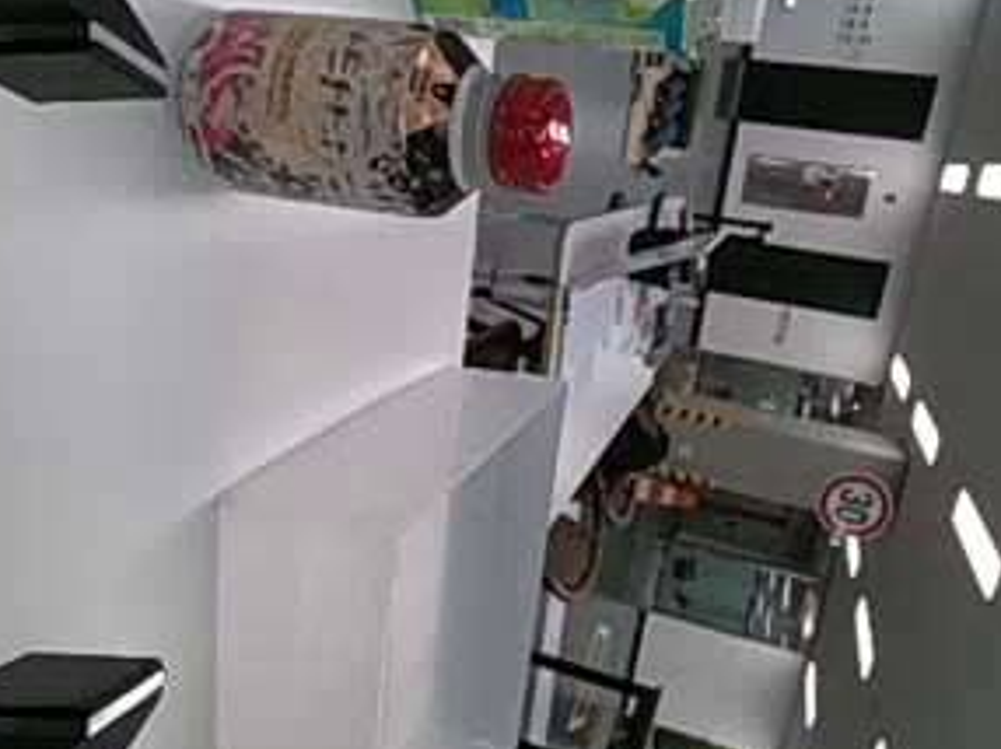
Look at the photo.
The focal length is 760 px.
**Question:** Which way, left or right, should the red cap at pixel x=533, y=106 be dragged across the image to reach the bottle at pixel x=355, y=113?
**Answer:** left

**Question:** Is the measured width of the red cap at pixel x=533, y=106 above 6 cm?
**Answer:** nope

